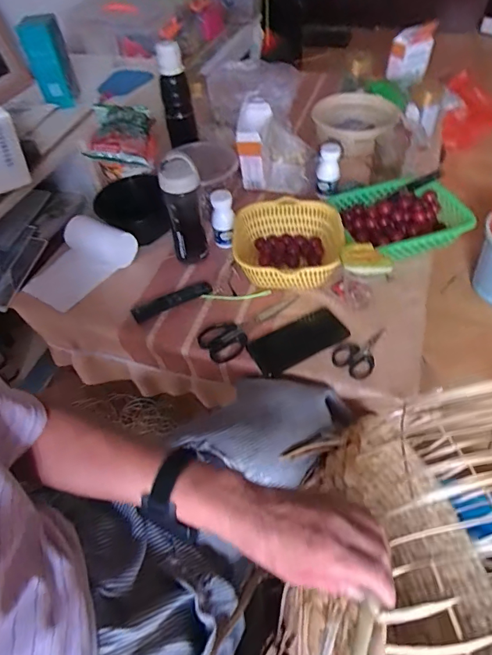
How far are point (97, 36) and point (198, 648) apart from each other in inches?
60.08

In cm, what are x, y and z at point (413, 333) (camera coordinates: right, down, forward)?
(28.0, 0.9, 70.5)

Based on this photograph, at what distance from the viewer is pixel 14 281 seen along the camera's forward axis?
915mm

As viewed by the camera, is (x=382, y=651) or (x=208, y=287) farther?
(x=208, y=287)

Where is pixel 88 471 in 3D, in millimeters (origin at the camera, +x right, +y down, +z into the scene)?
(-152, 139, 409)

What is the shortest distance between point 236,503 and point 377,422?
406mm

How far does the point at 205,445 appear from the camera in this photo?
0.551 metres

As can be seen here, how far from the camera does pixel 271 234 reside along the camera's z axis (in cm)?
84.6

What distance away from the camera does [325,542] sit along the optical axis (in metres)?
0.361

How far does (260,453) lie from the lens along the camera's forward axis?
557mm

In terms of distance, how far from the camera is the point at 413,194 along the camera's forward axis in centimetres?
85.3

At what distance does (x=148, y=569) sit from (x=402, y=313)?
21.52 inches

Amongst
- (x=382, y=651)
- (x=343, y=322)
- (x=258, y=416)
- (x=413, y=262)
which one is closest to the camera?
(x=382, y=651)

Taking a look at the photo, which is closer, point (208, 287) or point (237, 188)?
point (208, 287)

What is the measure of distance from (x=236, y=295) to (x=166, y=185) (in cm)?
22.8

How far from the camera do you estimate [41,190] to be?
1.033 metres

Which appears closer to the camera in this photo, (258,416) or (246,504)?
(246,504)

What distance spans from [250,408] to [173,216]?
0.375 meters

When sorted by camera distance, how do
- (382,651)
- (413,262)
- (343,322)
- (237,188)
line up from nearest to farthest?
(382,651)
(343,322)
(413,262)
(237,188)

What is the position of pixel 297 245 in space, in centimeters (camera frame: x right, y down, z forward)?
(10.2, -16.2, 83.2)

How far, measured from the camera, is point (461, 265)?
131.7 cm

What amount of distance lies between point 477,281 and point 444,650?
1.109m

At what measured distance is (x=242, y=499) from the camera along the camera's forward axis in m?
0.402
